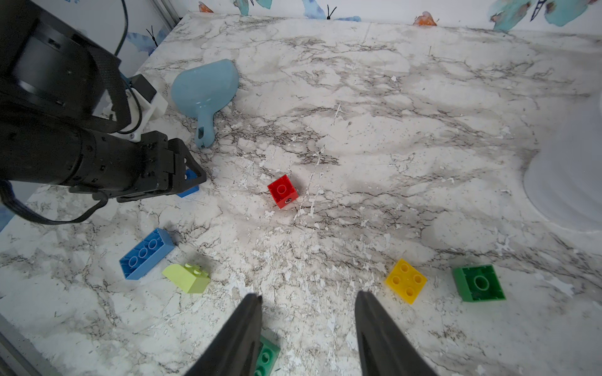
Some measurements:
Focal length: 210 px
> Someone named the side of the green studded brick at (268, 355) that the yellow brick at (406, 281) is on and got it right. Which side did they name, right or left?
Right
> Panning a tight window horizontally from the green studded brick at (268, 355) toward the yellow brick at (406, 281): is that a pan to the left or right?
Right
